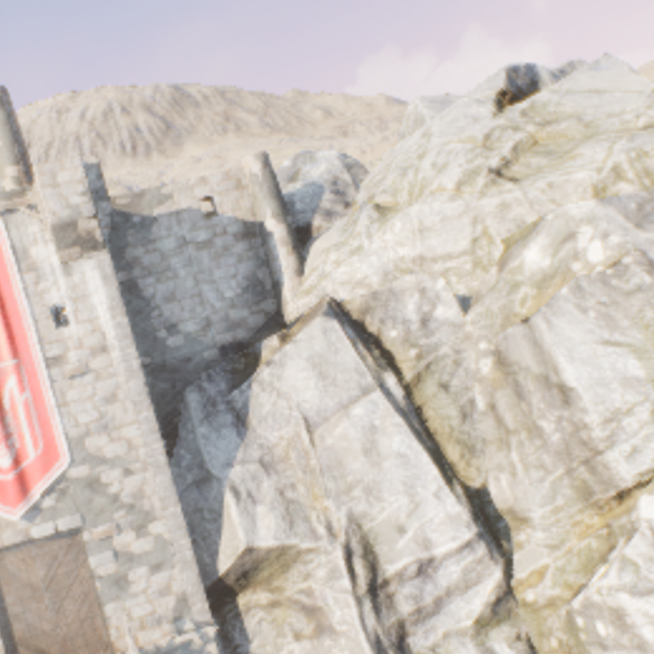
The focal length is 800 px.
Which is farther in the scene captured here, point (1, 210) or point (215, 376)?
point (215, 376)

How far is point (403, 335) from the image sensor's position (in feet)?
86.5

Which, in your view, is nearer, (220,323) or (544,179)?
(544,179)

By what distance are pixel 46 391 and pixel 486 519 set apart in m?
13.3

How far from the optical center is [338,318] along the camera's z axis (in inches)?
1054

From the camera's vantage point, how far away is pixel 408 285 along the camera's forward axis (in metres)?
27.0

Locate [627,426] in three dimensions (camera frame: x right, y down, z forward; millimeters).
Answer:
(7024, 2451, 20247)

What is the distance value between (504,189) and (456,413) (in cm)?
710

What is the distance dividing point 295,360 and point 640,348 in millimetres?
10276

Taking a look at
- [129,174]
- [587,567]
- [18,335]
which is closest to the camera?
[587,567]

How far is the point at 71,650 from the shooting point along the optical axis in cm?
2236

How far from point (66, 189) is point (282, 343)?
28.1ft

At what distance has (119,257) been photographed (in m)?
27.4

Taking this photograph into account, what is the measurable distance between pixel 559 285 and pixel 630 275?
2.14 meters

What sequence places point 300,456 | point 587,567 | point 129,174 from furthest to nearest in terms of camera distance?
point 129,174 → point 300,456 → point 587,567

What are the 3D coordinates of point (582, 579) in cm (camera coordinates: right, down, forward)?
(623, 637, 2071)

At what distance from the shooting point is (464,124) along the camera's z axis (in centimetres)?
2971

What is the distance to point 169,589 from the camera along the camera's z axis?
2327cm

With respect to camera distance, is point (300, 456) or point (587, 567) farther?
point (300, 456)

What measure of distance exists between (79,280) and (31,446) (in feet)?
17.1

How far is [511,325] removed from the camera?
2433 centimetres

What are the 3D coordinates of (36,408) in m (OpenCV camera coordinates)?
(-8.68, 2.45, 22.87)

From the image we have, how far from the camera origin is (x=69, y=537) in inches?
900
